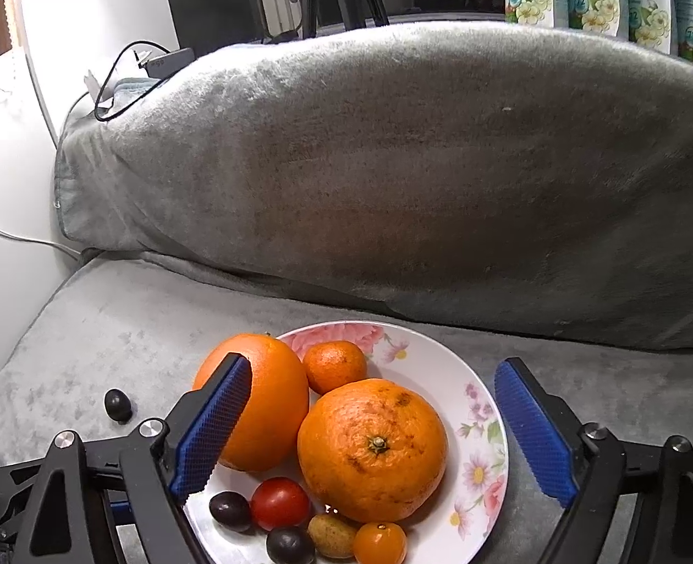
Question: How far does the camera sit from pixel (200, 502)? No need to be exact.
Answer: About 0.15m.

Question: Which is closer: pixel (492, 352), pixel (463, 202)?
Answer: Pixel (463, 202).

Question: Does the camera see pixel (155, 200) at a greater distance than pixel (439, 56)? True or false?
Answer: True.

Question: Pixel (540, 145) is less than 0.06m from camera, true? True or false?
Answer: False.

Question: Tell me if pixel (264, 550) is nearer to the camera than 0.07m. True or false?
Answer: False.

